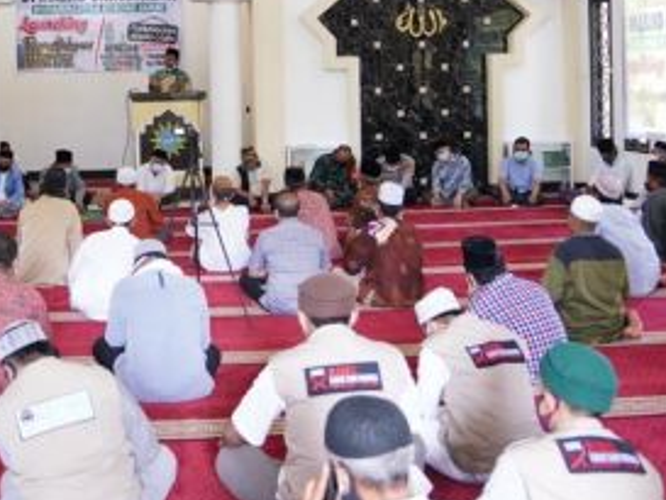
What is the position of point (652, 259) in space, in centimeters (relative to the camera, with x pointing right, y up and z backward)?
(142, -4, -545)

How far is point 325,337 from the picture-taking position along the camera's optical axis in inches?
101

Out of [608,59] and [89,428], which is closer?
[89,428]

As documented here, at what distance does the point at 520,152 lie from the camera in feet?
31.6

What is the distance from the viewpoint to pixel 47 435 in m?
2.37

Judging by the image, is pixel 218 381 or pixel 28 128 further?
pixel 28 128

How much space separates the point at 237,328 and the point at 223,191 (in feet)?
3.98

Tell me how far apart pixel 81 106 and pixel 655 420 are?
900 cm

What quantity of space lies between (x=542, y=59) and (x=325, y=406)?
807 centimetres

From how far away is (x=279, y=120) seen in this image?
9526 mm

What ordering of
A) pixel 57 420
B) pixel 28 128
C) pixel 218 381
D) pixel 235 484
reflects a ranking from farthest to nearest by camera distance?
pixel 28 128, pixel 218 381, pixel 235 484, pixel 57 420

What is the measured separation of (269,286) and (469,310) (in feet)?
6.28

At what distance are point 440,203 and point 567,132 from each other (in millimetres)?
1429

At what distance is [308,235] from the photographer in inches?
192

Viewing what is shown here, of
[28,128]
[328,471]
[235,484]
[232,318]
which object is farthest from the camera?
[28,128]

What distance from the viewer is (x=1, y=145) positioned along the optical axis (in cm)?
872

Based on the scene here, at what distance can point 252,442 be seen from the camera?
2670mm

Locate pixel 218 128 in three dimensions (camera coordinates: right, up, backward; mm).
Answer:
(-957, 1022, -9546)

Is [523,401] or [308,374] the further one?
[523,401]

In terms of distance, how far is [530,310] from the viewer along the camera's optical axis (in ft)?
10.6

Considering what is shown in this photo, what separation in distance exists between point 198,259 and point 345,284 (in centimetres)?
349

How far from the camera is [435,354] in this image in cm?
294

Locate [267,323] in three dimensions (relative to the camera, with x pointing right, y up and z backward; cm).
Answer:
(-29, -31, -497)
